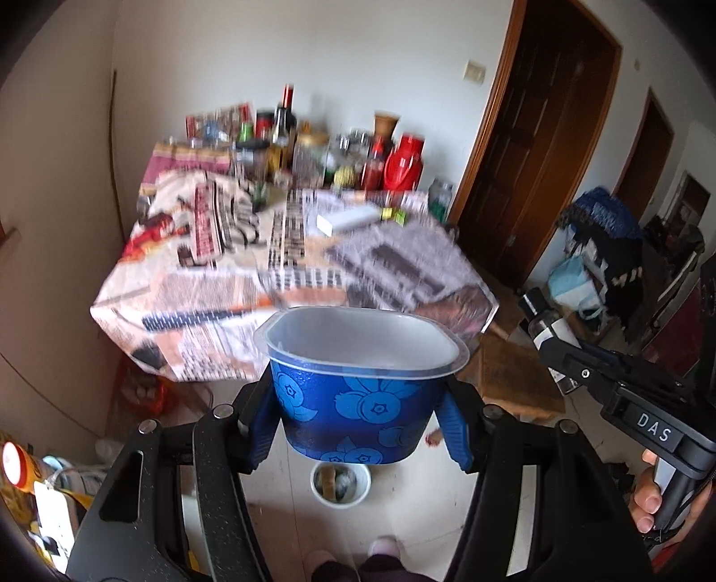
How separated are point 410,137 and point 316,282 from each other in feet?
1.622

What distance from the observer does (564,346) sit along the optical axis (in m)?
0.130

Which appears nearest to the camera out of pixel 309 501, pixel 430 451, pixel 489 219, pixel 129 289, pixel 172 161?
pixel 129 289

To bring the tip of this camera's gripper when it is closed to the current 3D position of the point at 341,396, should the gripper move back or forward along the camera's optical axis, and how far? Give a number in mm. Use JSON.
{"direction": "back", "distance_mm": 53}

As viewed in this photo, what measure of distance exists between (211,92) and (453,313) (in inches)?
40.66

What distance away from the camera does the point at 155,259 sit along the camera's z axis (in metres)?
0.436

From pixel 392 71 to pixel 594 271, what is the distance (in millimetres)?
1392

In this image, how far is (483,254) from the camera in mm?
2079

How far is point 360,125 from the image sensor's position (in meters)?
0.907

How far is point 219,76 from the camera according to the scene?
651 mm

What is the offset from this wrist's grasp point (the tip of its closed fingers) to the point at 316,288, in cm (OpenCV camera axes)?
(-7.0, -3.7, 32.9)

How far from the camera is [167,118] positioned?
2.258ft

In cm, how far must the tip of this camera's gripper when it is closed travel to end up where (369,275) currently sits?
38.1

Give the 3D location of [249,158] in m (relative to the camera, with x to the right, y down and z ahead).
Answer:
(-0.268, -0.322, 0.589)

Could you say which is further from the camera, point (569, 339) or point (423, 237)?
point (423, 237)

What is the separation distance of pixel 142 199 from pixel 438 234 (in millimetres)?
787

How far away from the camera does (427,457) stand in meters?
0.928

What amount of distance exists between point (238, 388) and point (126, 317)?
2.473ft

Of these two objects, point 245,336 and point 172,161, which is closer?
point 245,336

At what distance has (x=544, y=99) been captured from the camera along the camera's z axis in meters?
1.171

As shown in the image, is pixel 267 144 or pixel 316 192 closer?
pixel 267 144

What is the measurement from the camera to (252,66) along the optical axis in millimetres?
658

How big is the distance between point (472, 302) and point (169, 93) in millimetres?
1168

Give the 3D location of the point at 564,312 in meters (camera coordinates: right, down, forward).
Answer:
(1.190, 0.133, 1.258)

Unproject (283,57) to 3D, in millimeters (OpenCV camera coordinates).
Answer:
(-252, -786, 664)

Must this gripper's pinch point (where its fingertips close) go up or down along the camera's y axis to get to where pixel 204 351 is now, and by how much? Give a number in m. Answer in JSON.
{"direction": "down", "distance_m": 0.076}

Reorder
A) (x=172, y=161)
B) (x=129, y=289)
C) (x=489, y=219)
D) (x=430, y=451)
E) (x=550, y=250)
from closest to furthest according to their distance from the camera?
(x=129, y=289) → (x=172, y=161) → (x=430, y=451) → (x=550, y=250) → (x=489, y=219)
